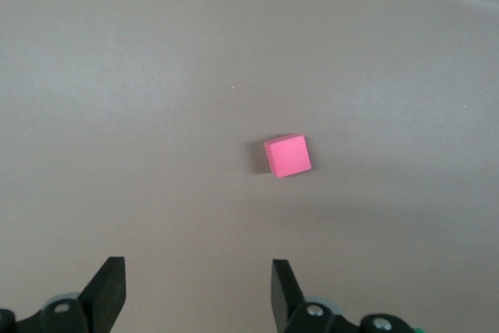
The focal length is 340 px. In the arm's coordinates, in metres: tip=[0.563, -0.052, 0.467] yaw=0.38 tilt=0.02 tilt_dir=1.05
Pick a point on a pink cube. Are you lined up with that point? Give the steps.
Pink cube: at (286, 151)
Going straight down, the gripper lands at: (210, 171)
Error right in the picture ≈ 0.129 m
Error up in the picture ≈ 0.037 m
Picture right, in the arm's axes = (cos(yaw), sin(yaw)) = (cos(0.38), sin(0.38)) = (0.929, 0.371)
Picture up, in the arm's axes = (-sin(yaw), cos(yaw)) = (-0.371, 0.929)
Move = error right * picture right + error up * picture up = 0.129 * (0.929, 0.371) + 0.037 * (-0.371, 0.929) = (0.106, 0.082) m
New position = tip + move = (0.563, -0.052) + (0.106, 0.082) = (0.669, 0.030) m
Distance to move = sqrt(0.106^2 + 0.082^2) = 0.134 m
Lined up (within 0.02 m)? 0.134 >= 0.02, so no
